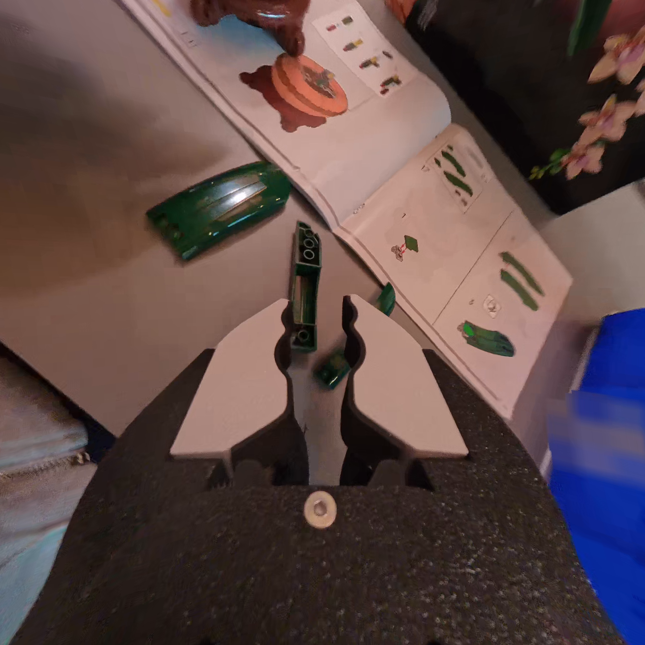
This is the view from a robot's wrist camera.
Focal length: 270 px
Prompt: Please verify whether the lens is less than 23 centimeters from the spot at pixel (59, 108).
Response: yep

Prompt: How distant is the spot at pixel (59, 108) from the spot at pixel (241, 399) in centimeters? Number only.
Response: 18.5

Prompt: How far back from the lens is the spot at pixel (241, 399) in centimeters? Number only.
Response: 7.5

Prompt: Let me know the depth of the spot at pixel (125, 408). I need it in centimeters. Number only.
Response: 12.7

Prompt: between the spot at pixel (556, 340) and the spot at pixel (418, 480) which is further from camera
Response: spot at pixel (556, 340)

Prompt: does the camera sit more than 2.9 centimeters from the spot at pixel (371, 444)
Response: yep

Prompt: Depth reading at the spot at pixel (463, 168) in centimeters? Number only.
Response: 23.9

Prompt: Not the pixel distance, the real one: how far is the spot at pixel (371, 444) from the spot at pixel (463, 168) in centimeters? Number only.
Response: 26.4

